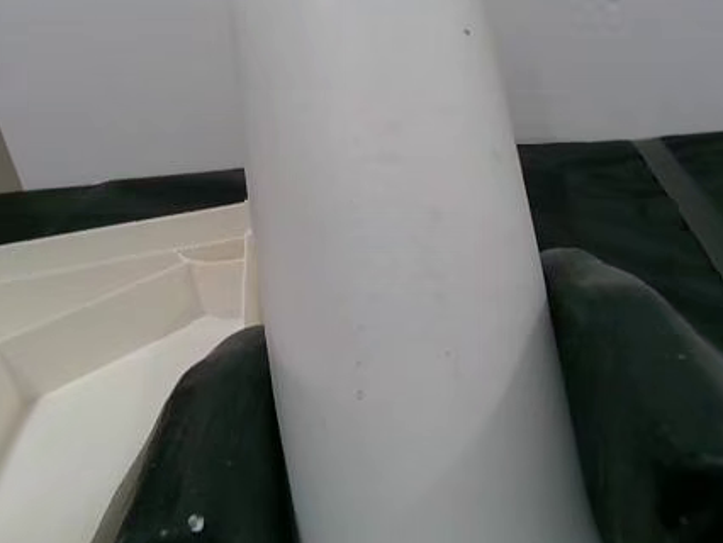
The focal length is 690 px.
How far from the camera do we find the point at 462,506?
0.069 meters

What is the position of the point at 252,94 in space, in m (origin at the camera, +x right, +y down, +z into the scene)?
(-0.012, -0.020, 0.078)

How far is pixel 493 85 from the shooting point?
0.076 metres

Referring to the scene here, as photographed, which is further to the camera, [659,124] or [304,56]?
[659,124]

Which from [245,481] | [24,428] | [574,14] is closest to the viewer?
[245,481]

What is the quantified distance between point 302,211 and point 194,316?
0.865 ft

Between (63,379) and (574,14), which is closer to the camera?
(63,379)

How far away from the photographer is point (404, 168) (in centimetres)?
7.2

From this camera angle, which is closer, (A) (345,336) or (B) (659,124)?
(A) (345,336)

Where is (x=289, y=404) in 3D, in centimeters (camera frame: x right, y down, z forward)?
(-0.8, 1.4, 7.2)

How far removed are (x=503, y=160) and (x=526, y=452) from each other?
0.031 metres

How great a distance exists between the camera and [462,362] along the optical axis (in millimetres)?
68

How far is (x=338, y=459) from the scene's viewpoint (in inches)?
2.69

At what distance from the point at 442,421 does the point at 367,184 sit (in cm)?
2.6

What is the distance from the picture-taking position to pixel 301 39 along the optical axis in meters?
0.075

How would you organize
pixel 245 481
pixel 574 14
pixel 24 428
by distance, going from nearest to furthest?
pixel 245 481, pixel 24 428, pixel 574 14

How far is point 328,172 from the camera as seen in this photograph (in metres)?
0.074

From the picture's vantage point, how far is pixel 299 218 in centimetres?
7.5

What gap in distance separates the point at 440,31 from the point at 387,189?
0.018 m

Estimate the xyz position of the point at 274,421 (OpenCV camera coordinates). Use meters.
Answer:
(-0.009, 0.016, 0.073)

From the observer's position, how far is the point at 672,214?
17.27 inches

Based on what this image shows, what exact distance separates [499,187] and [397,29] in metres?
0.020
